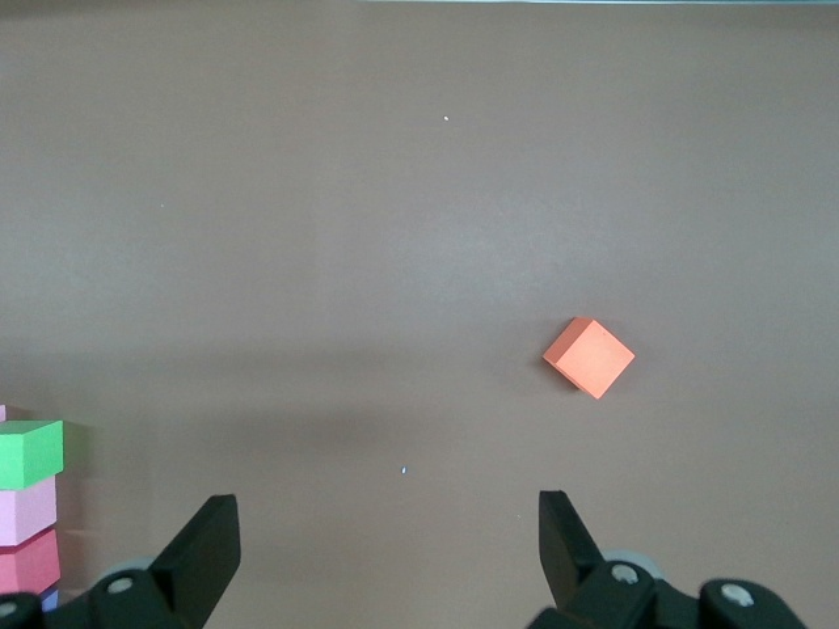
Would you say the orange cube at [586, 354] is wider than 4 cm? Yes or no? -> yes
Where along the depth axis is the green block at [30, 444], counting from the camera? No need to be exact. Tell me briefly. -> The green block at [30, 444] lies at roughly 54 cm from the camera.
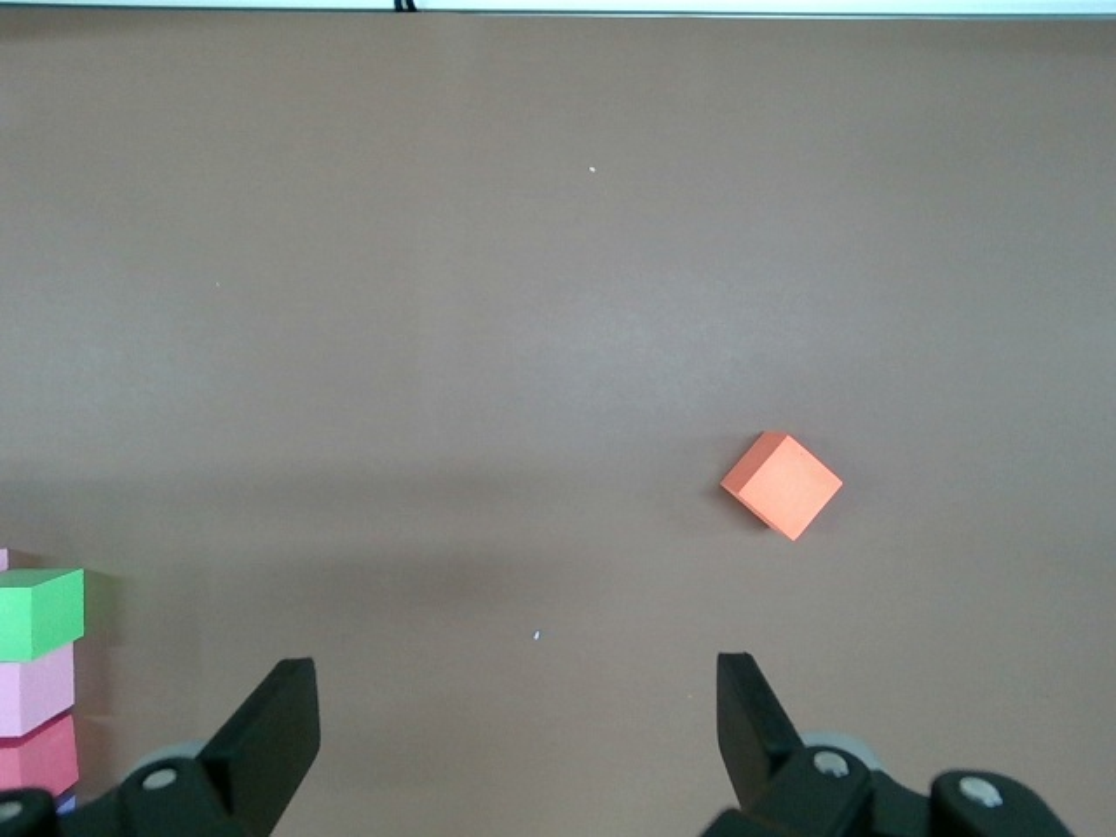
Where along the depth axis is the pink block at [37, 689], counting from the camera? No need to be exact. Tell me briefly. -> The pink block at [37, 689] lies at roughly 54 cm from the camera.
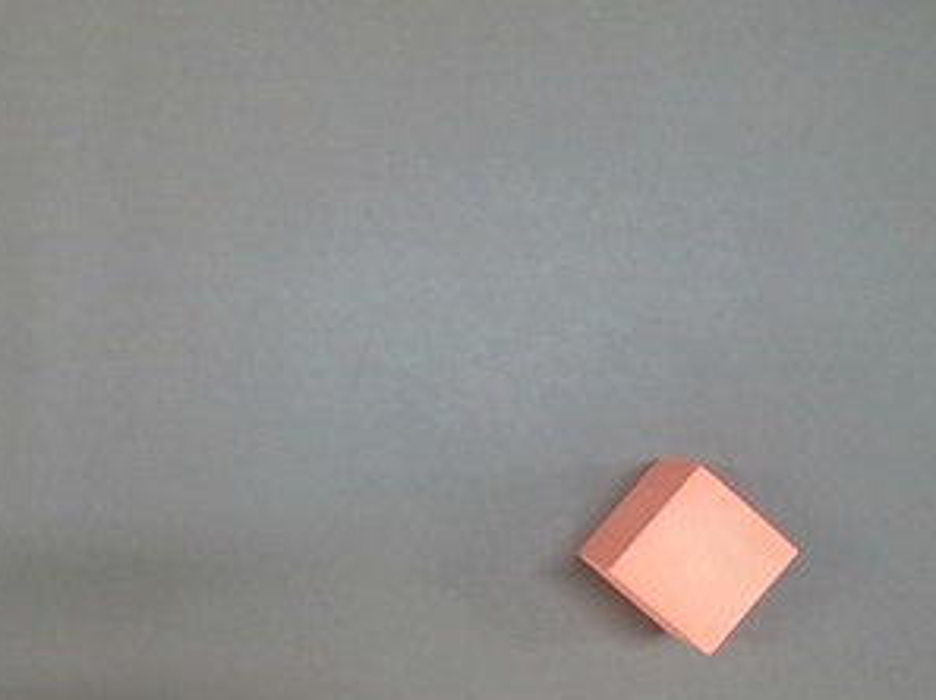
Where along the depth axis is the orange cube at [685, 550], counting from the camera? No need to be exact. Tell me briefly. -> The orange cube at [685, 550] lies at roughly 53 cm from the camera.
